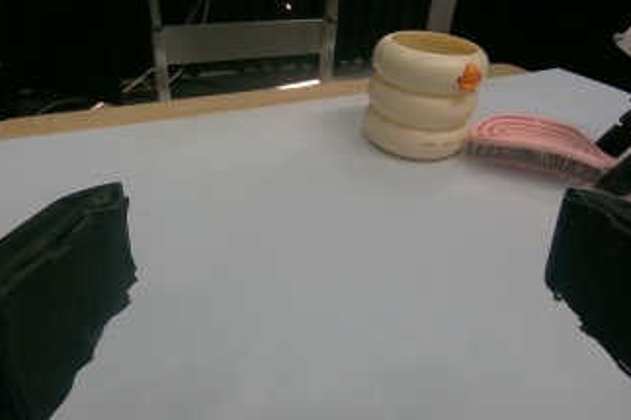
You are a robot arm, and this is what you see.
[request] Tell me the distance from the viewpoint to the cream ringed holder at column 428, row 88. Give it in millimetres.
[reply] Approx. 358 mm.
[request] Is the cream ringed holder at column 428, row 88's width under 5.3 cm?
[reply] Nope.
